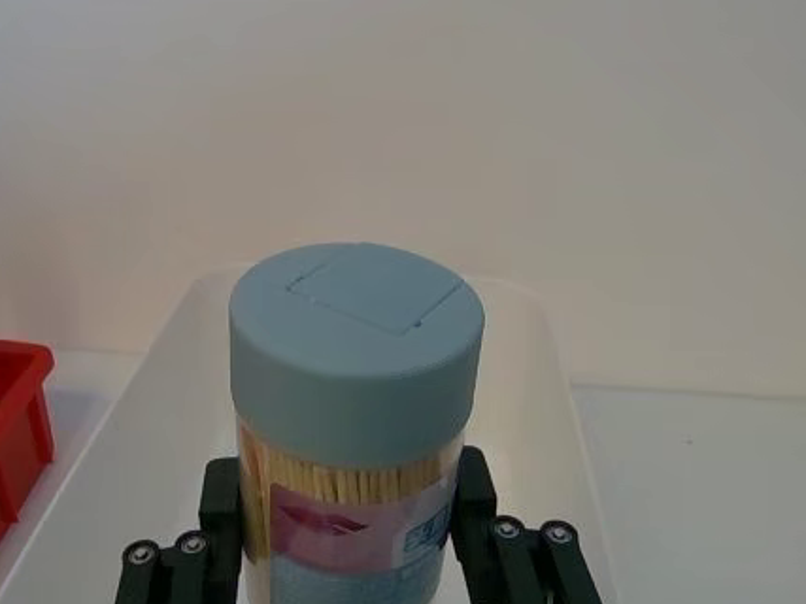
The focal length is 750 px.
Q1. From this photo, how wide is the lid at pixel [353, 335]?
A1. My estimate is 4.2 centimetres.

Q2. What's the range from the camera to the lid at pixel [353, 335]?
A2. 12.3 centimetres from the camera.

